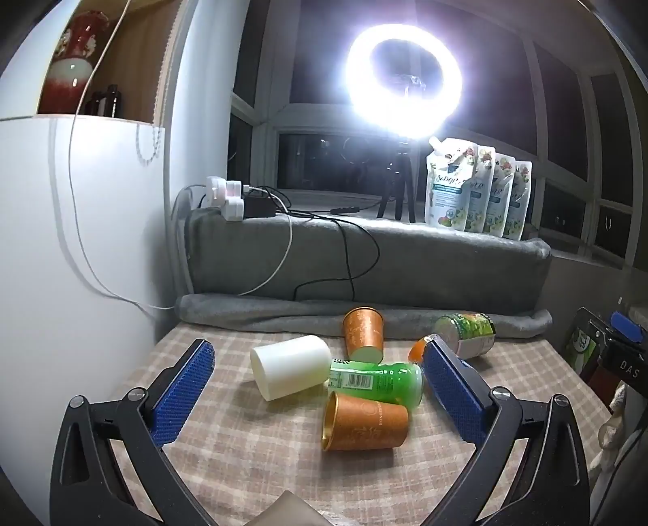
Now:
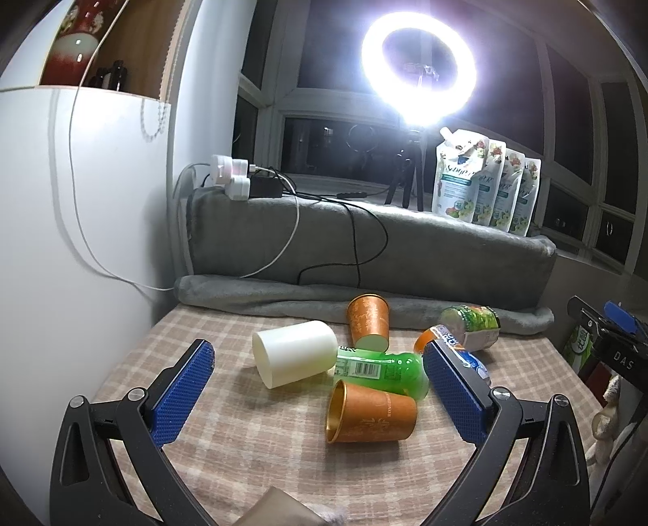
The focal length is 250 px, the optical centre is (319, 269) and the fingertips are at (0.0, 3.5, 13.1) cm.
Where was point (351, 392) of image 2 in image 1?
[343, 402]
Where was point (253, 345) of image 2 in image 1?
[251, 360]
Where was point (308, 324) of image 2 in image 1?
[302, 339]
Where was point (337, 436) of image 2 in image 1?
[330, 445]
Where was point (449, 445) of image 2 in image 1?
[444, 452]
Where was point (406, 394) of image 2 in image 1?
[398, 403]
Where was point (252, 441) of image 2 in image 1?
[251, 451]
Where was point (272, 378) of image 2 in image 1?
[269, 391]
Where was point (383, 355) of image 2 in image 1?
[376, 366]
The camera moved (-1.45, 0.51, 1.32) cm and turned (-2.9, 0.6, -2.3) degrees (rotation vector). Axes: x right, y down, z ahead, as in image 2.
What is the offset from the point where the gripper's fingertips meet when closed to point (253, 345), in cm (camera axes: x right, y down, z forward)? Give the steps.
In image 1: (251, 360)
Lens distortion: small
Corrected for the turn = (251, 360) rotated by (2.9, -0.6, 2.3) degrees = (246, 343)
Disparity in x = 246 − 253 = -7 px, too small to triangulate
Depth by eye ≈ 30.6 cm
Right of the camera ≈ -8.6 cm
Down from the camera ≈ 10.0 cm
Offset = (right, down, depth) − fingertips = (-8.6, 10.0, 30.6) − (0.0, 3.5, 13.1) = (-8.6, 6.5, 17.5) cm
Would closing now pinch that exact spot? no
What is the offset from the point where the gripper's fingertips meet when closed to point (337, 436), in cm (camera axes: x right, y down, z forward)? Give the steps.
In image 1: (330, 445)
Lens distortion: too large to triangulate
Depth by eye ≈ 19.4 cm
Right of the camera ≈ 1.7 cm
Down from the camera ≈ 15.6 cm
Offset = (right, down, depth) − fingertips = (1.7, 15.6, 19.4) − (0.0, 3.5, 13.1) = (1.7, 12.1, 6.3) cm
Would closing now pinch that exact spot? no
